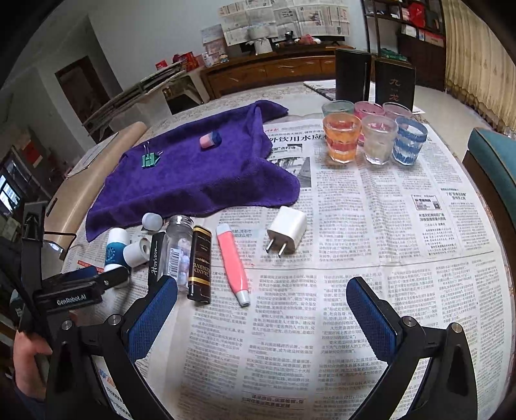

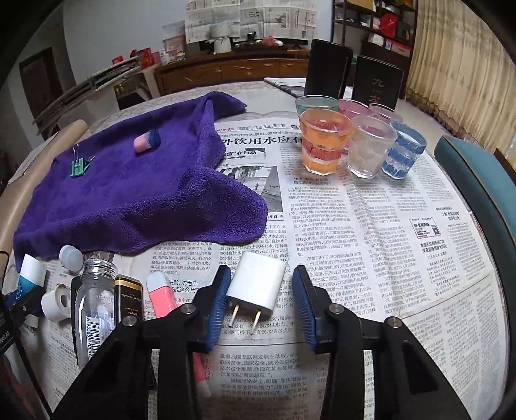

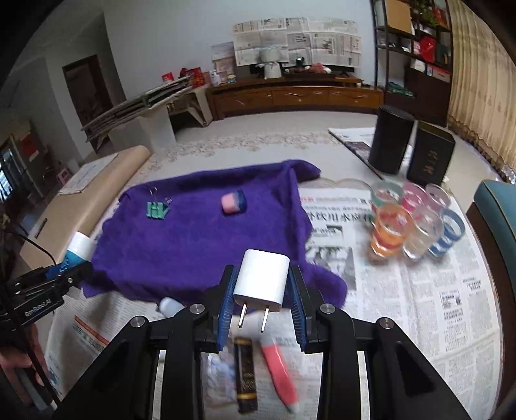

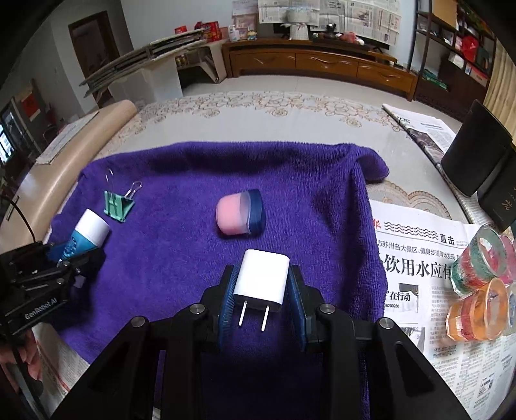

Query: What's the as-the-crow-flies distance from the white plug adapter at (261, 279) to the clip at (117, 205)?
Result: roughly 16.7 cm
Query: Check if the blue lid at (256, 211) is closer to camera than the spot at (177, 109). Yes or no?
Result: yes
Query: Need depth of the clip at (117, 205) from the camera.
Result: roughly 16.4 cm
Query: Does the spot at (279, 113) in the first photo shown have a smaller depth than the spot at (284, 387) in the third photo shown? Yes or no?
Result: no
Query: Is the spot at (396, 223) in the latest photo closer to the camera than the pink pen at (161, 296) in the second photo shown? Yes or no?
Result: no
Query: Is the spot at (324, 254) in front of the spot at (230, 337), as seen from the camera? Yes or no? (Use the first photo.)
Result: no
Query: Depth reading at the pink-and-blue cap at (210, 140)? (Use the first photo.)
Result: roughly 30.3 cm
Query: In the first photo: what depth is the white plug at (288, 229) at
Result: roughly 16.3 cm
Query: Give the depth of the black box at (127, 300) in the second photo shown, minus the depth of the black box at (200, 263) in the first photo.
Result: -7.5 cm
